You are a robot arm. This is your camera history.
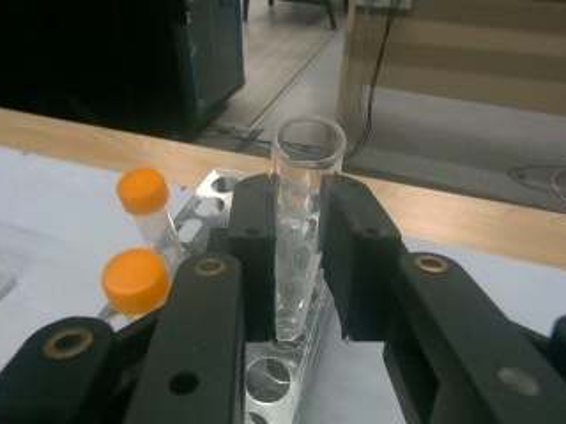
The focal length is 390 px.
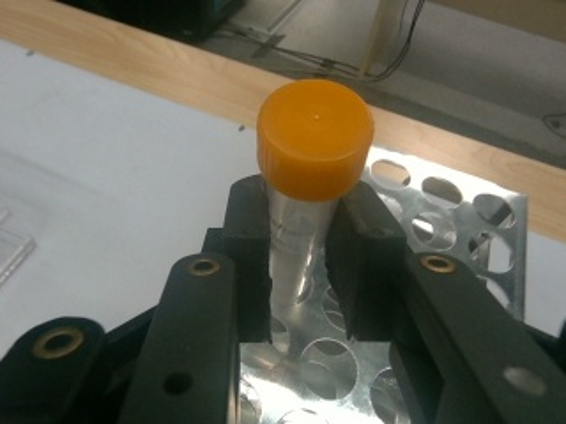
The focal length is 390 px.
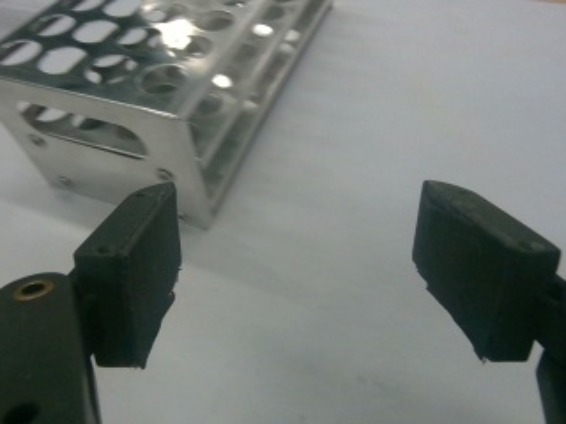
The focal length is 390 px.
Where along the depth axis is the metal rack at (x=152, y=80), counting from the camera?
That's 146 mm.
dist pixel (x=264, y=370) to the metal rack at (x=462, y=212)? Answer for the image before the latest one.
Best guess: 108 mm.
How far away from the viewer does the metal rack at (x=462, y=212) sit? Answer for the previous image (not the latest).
Close to 169 mm.
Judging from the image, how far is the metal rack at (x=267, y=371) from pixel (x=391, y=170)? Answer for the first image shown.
Close to 1544 mm.
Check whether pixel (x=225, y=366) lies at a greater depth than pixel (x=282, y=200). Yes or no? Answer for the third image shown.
no
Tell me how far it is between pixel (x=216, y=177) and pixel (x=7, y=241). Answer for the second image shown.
Estimated: 126 mm.
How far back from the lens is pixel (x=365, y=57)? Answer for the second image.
Maybe 1478 mm.
